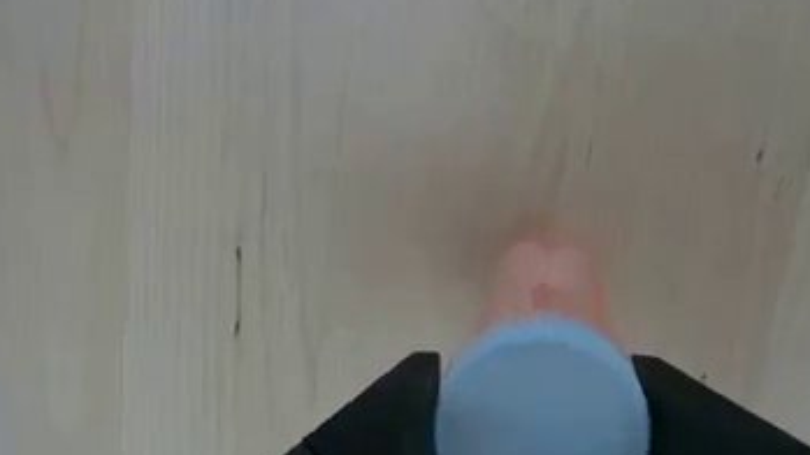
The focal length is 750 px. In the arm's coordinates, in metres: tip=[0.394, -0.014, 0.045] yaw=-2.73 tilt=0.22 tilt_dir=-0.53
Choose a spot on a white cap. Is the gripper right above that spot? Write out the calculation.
White cap: pixel (544, 421)
Going straight down, the gripper lands at: (538, 392)
Offset right in the image: about 0.002 m
Offset up in the image: about 0.002 m
Image right, in the arm's axes = (cos(yaw), sin(yaw)) = (cos(-2.73), sin(-2.73)) = (-0.916, -0.400)
Image up, in the arm's axes = (-sin(yaw), cos(yaw)) = (0.400, -0.916)
Move = offset right * image right + offset up * image up = 0.002 * (-0.916, -0.400) + 0.002 * (0.400, -0.916) = (-0.001, -0.003) m
Goal = tip + move = (0.394, -0.014) + (-0.001, -0.003) = (0.393, -0.017) m
Length of the move = sqrt((-0.001)^2 + (-0.003)^2) = 0.003 m
Lined up (within 0.02 m)? 0.003 < 0.02, so yes
